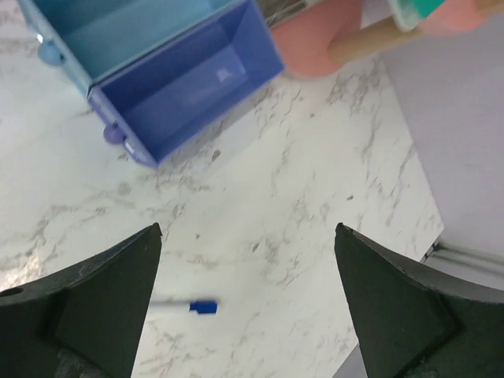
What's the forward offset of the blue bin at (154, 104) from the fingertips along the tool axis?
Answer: ~19.0 centimetres
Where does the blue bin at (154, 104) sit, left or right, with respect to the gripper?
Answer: left
